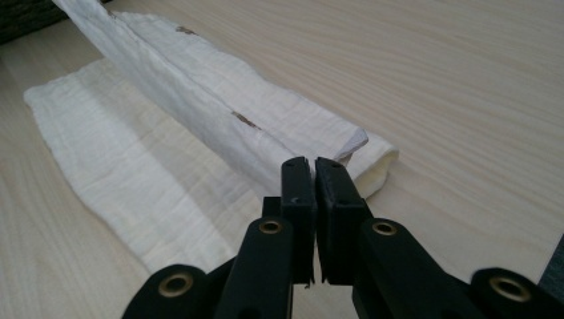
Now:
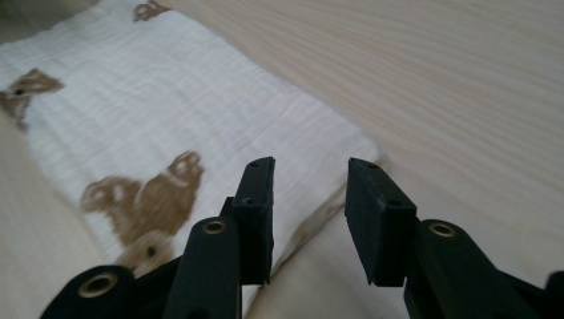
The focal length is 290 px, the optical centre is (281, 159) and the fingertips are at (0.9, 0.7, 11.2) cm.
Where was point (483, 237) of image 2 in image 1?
[467, 246]
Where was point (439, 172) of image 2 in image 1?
[429, 187]
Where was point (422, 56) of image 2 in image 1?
[412, 83]
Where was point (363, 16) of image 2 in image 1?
[359, 47]
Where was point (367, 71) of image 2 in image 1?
[364, 95]
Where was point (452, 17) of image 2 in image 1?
[438, 49]
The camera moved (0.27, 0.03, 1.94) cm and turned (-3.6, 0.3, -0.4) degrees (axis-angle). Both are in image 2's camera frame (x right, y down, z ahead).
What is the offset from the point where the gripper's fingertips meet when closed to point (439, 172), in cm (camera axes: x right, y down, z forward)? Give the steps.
In image 1: (429, 187)
Lens distortion: small
Without the rotation = (429, 187) rotated by (3.6, -0.3, 0.4) degrees = (426, 170)
Parallax in x = 426 - 439 = -13 px
Pixels from centre = 426 - 281 = 145 px
Depth = (focal length * move right - pixels from centre * move ahead) / parallax = (290 * 0.27 - 145 * 1.94) / (-13) = (78.3 - 281.3) / (-13) = -203 / (-13) = 15.6 cm
Right of the camera = (x - centre x) * depth / focal length = (439 - 281) * 15.6 / 290 = 8.5 cm
Down from the camera = (y - centre y) * depth / focal length = (172 - 159) * 15.6 / 290 = 0.7 cm
Offset = (right, down, depth) - fingertips = (8.5, 0.7, 15.6) - (0.9, 0.7, 11.2) = (7.6, 0.0, 4.4) cm
If I closed now, would that point be between the fingertips? no
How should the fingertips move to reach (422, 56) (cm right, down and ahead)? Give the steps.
In image 1: (412, 83)
Lens distortion: small
Without the rotation = (412, 83) rotated by (3.6, -0.3, 0.4) degrees = (413, 64)
Parallax in x = 413 - 422 = -9 px, too small to triangulate
Depth by eye ≈ 21.1 cm
Right of the camera = (x - centre x) * depth / focal length = (422 - 281) * 21.1 / 290 = 10.3 cm
Down from the camera = (y - centre y) * depth / focal length = (56 - 159) * 21.1 / 290 = -7.5 cm
Offset = (right, down, depth) - fingertips = (10.3, -7.5, 21.1) - (0.9, 0.7, 11.2) = (9.4, -8.2, 9.9) cm
If I closed now, would that point be between the fingertips? no
